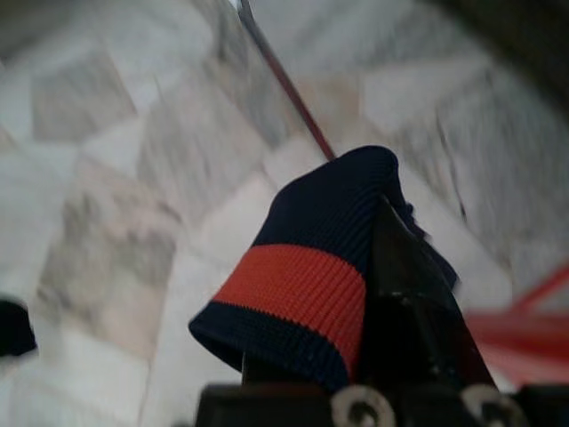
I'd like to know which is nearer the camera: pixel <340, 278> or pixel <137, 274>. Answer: Pixel <340, 278>.
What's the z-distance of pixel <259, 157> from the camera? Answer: Roughly 30.6 inches.
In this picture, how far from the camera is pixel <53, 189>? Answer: Roughly 33.9 inches.
